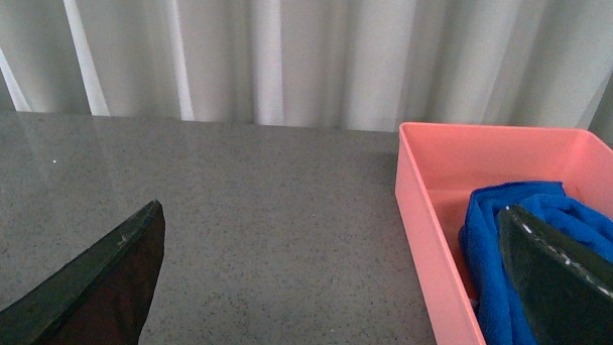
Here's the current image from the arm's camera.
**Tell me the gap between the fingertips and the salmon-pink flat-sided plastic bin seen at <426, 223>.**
about 0.319 m

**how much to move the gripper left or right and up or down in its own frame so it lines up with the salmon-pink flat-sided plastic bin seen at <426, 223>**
right 0.122 m, down 0.207 m

